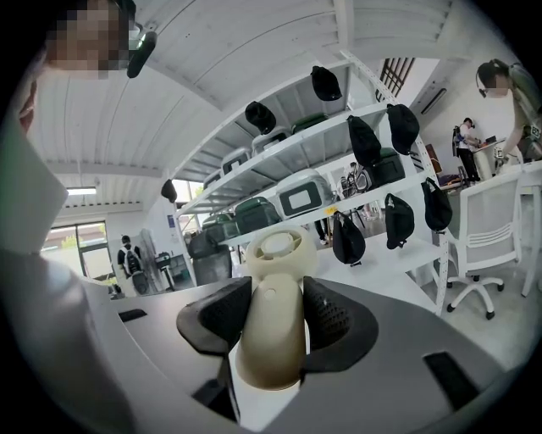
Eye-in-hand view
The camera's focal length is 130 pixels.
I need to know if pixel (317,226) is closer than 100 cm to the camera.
nope
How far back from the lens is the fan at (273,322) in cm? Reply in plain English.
The depth is 7.1 cm.
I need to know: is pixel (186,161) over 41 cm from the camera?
yep
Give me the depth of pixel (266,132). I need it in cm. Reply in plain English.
It's 68.7 cm away.
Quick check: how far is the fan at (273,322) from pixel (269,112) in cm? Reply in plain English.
Estimated: 87.9 cm.
